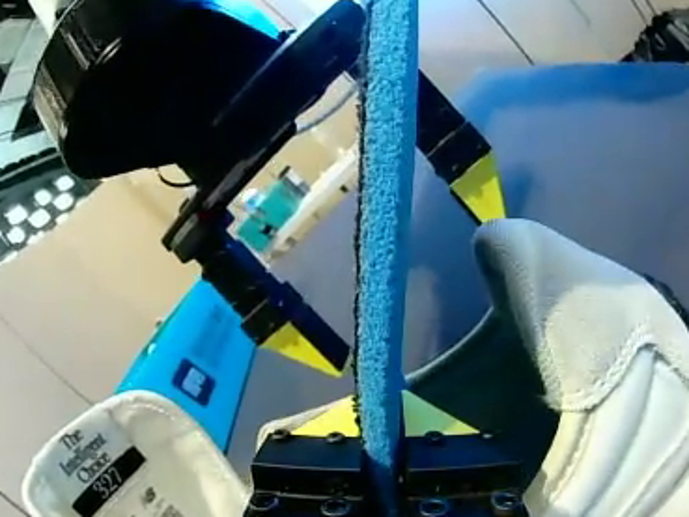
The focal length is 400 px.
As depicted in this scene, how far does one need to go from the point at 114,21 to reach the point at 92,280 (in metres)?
2.587

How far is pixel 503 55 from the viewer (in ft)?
5.660

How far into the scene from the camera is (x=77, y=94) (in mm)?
75

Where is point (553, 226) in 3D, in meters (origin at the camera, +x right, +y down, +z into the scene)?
(0.152, -0.022, 0.258)

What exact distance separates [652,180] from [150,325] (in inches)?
102.18

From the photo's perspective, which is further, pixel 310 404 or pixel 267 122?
pixel 310 404

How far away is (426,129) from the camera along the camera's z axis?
0.423ft

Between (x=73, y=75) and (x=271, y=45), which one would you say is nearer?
(x=73, y=75)

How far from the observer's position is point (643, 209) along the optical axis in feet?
0.629

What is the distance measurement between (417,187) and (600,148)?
313 millimetres

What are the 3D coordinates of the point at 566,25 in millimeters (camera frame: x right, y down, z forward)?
(1138, -1230, 1563)

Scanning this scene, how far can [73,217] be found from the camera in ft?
7.287

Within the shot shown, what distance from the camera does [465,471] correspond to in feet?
0.225

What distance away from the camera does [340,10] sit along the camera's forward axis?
0.117m

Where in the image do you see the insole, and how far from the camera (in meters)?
(387, 159), 0.070 meters

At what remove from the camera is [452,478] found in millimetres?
69

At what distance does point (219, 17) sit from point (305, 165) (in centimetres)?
230.6

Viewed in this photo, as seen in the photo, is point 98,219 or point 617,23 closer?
point 617,23
